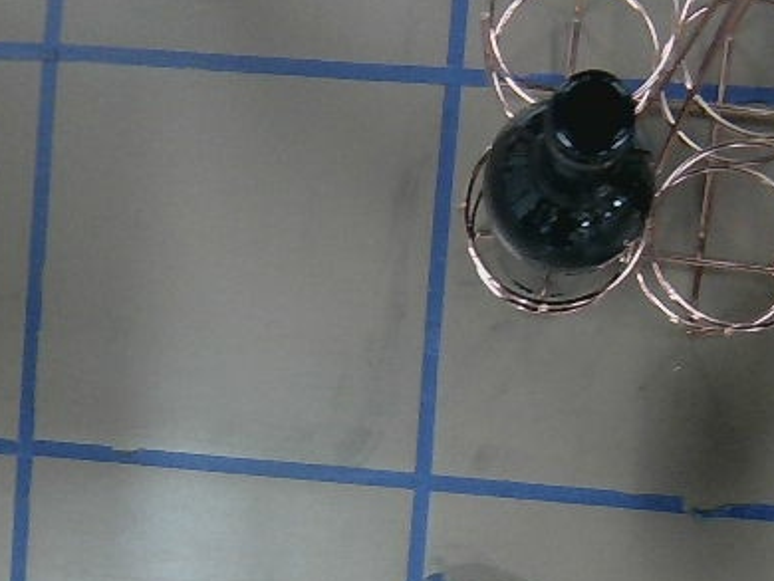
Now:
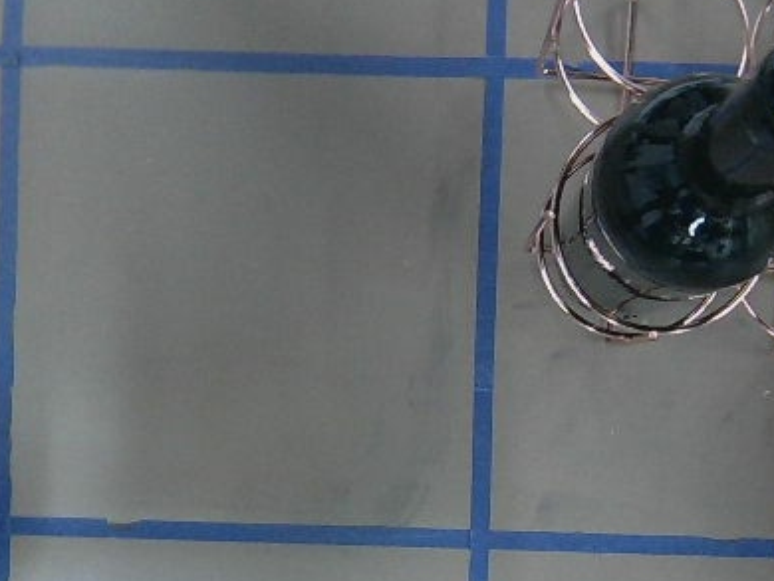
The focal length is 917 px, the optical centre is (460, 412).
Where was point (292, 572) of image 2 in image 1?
[263, 500]
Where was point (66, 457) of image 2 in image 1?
[81, 392]
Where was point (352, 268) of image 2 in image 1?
[324, 244]
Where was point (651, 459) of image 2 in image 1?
[574, 420]
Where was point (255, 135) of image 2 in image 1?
[248, 127]
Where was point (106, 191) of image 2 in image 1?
[123, 170]
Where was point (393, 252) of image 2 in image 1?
[360, 232]
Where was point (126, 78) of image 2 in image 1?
[143, 75]
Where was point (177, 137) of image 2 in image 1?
[184, 127]
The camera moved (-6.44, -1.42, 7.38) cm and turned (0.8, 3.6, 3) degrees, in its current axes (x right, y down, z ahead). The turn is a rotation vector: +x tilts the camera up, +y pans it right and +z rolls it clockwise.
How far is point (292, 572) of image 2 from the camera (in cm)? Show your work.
Match in image 1: (263, 500)
Lens distortion: small
Without the rotation = (263, 500) rotated by (-0.8, -3.6, -3) degrees = (207, 526)
Parallax in x = 207 - 292 = -85 px
Pixels from centre = 207 - 460 = -253 px
Depth = (focal length * move right - pixels from centre * move ahead) / parallax = (917 * (-6.44) - (-253) * 7.38) / (-85) = (-5905.48 - (-1867.14)) / (-85) = -4038.34 / (-85) = 47.5 cm
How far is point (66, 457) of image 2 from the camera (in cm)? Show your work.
Match in image 1: (81, 392)
Lens distortion: small
Without the rotation = (81, 392) rotated by (-0.8, -3.6, -3) degrees = (11, 426)
Parallax in x = 11 - 66 = -55 px
Pixels from centre = 11 - 460 = -449 px
Depth = (focal length * move right - pixels from centre * move ahead) / parallax = (917 * (-6.44) - (-449) * 7.38) / (-55) = (-5905.48 - (-3313.62)) / (-55) = -2591.86 / (-55) = 47.1 cm
